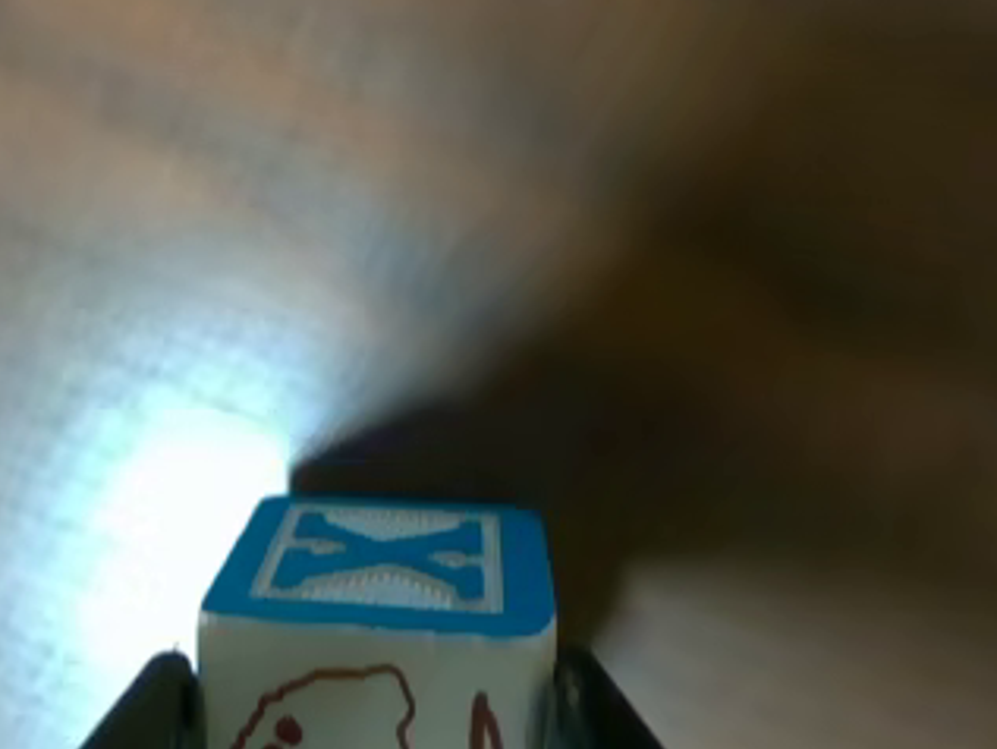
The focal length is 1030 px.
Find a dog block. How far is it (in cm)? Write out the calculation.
Position in the image: (375, 634)
Opposite edges: (204, 711), (541, 728)
Span in pixels = √((541 - 204)² + (728 - 711)²) = 337 px
Real span ≈ 2.6 cm
Depth = focal length · real span / span in pixels = 1030 · 2.6 / 337 = 7.9 cm
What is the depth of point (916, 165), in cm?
9.5
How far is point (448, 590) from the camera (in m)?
0.084
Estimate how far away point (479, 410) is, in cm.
11.0
